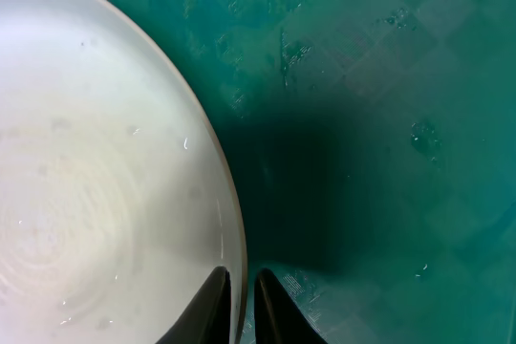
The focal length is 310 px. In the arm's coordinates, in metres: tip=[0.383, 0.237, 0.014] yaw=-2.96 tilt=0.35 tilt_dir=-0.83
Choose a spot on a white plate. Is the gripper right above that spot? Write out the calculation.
White plate: at (73, 116)
Going straight down, the gripper lands at: (247, 268)
Gap right in the image: about -0.063 m
Gap up in the image: about 0.052 m
Image right, in the arm's axes = (cos(yaw), sin(yaw)) = (cos(-2.96), sin(-2.96)) = (-0.984, -0.181)
Image up, in the arm's axes = (-sin(yaw), cos(yaw)) = (0.181, -0.984)
Move = gap right * image right + gap up * image up = -0.063 * (-0.984, -0.181) + 0.052 * (0.181, -0.984) = (0.071, -0.040) m
Target = tip + move = (0.383, 0.237) + (0.071, -0.040) = (0.454, 0.197) m
Distance to move = sqrt(0.071^2 + (-0.040)^2) = 0.081 m
Lined up (within 0.02 m)? 0.081 >= 0.02, so no
